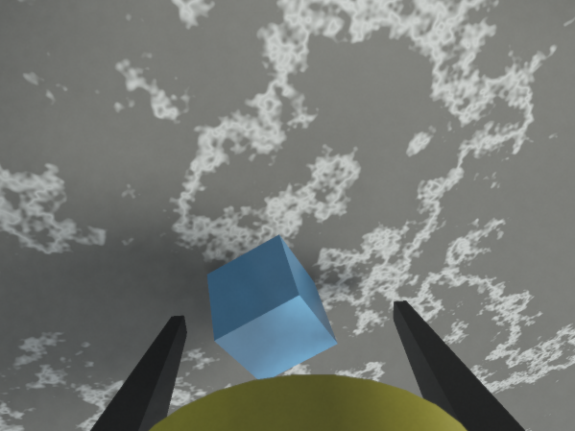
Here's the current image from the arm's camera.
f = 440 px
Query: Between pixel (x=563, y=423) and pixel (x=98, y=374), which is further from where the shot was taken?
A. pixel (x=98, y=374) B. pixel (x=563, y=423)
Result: B
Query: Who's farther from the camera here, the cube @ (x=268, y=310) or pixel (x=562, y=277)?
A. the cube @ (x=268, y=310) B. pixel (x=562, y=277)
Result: B
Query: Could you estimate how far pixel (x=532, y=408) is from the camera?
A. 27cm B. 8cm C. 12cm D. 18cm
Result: A
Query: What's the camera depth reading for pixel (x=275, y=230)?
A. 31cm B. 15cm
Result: B
